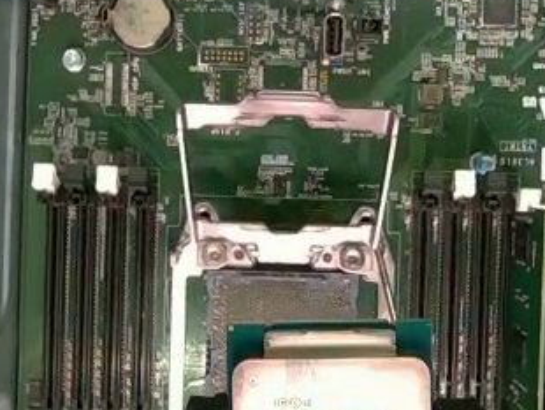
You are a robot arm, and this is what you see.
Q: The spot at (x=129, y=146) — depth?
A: 0.240 m
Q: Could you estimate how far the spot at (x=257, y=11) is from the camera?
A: 0.235 m
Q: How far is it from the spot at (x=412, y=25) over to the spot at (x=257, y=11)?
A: 0.054 m
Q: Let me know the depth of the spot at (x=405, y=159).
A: 0.238 m
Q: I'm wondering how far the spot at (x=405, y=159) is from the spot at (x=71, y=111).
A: 0.116 m
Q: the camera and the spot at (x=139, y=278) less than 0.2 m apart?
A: no
